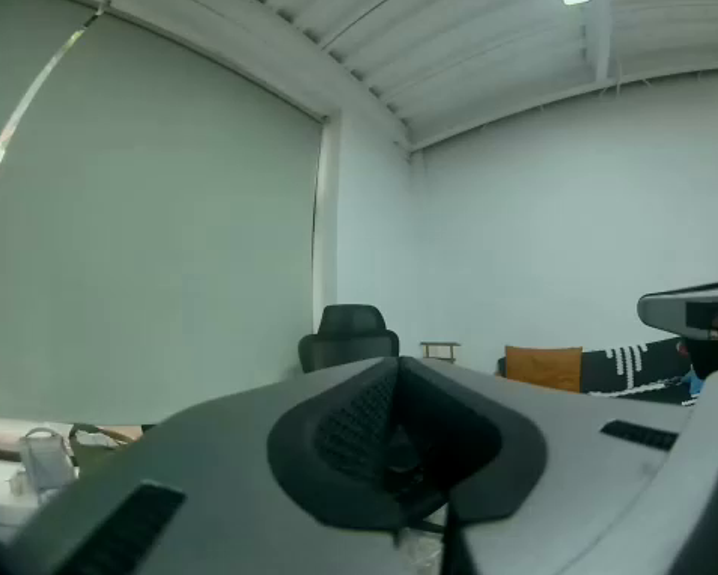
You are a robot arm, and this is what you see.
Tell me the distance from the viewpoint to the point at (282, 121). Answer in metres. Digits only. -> 1.325
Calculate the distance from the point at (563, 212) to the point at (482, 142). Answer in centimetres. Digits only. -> 108.5
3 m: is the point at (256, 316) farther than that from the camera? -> No.
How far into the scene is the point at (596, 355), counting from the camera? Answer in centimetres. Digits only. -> 111.8
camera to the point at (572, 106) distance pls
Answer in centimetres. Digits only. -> 113.5
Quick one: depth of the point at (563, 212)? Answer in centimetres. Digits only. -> 135.2
